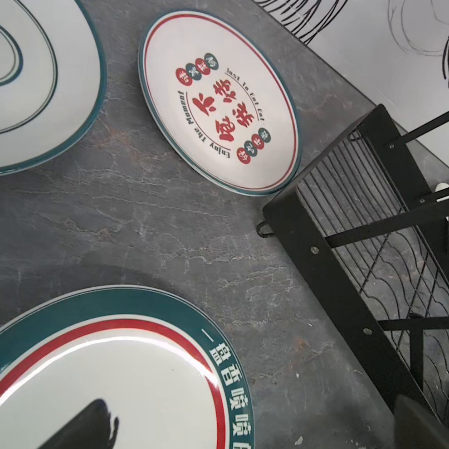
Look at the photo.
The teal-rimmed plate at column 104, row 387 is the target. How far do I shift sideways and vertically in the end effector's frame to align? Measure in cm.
left: 9.8; down: 8.6
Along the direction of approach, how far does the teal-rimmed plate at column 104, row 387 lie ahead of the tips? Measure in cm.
8.0
